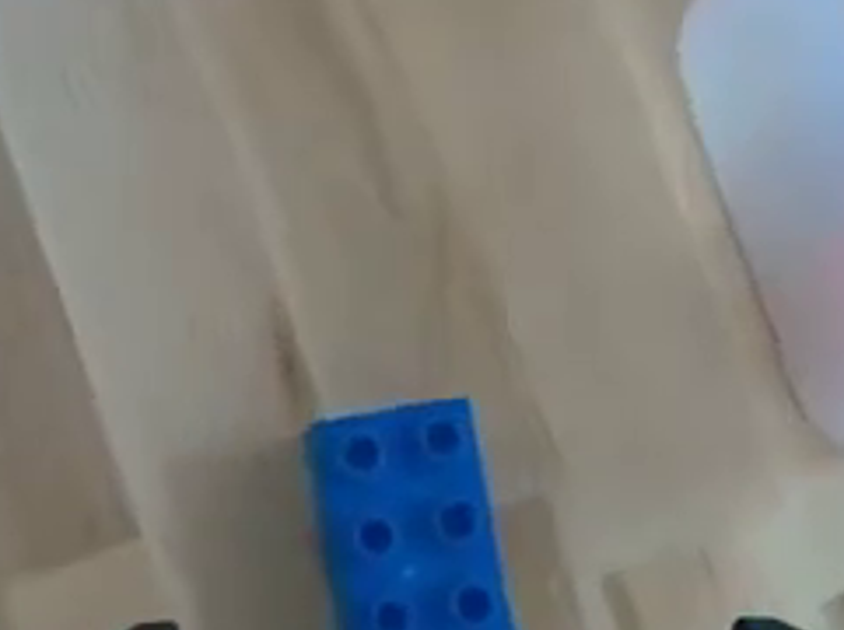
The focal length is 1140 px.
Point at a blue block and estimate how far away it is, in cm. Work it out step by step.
Pixel: (397, 481)
Edge pixels: (329, 590), (497, 556)
Size in pixels = sqrt((497 - 329)**2 + (590 - 556)**2) = 171 px
Actual size ~ 3.3 cm
Depth = focal length * actual size / size in pixels = 1140 * 3.3 / 171 = 22.0 cm
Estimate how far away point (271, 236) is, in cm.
23.9
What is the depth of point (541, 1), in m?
0.25
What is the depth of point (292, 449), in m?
0.24
